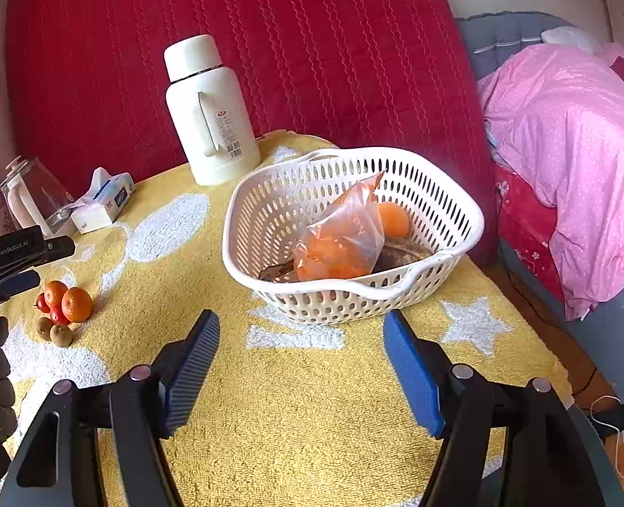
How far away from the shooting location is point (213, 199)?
391 millimetres

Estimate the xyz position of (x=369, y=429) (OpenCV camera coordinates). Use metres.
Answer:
(0.033, 0.097, 0.138)

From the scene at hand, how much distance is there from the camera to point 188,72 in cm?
34.6

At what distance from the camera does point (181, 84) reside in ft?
1.159

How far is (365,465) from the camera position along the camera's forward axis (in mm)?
122

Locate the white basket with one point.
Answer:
[420, 282]

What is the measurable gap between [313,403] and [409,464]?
69 mm

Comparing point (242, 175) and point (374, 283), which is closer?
point (374, 283)

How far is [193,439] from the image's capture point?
0.485 feet

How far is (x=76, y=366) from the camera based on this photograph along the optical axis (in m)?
0.200

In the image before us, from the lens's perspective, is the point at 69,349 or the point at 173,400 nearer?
the point at 173,400

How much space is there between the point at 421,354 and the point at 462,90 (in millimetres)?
1090

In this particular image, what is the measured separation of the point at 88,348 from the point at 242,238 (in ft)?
0.674

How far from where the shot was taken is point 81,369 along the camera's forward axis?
7.77 inches

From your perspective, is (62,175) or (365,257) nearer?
(365,257)

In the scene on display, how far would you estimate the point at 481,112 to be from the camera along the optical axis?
877mm

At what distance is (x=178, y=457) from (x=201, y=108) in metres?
0.397

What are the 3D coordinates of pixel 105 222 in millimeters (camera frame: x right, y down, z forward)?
(-364, -52, 420)
